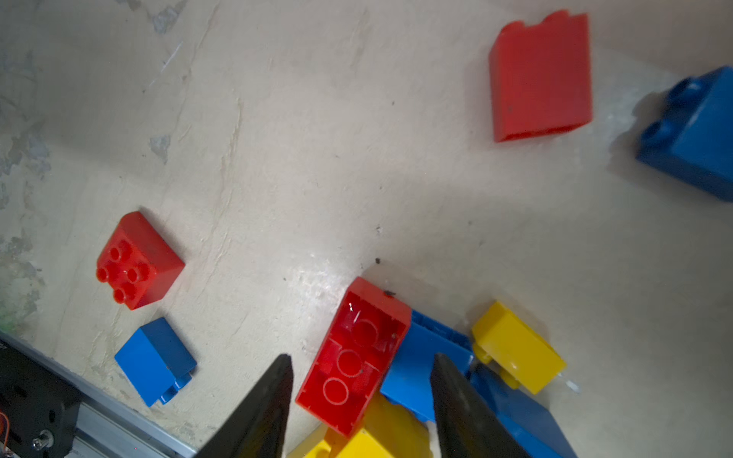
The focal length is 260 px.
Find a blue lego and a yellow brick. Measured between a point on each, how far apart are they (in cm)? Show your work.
Blue lego: at (154, 358), depth ≈ 15.9 cm
Yellow brick: at (507, 342), depth ≈ 11.3 cm
Gap in the image plane ≈ 19.4 cm
Depth gap = 15.9 - 11.3 = 4.6 cm
Distance = √(gap in the image plane² + depth gap²) = √(19.4² + 4.6²) = 19.9 cm
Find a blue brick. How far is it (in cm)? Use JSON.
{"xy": [431, 337], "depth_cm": 12.0}
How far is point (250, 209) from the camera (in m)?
0.153
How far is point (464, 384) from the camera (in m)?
0.078
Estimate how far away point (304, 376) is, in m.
0.155
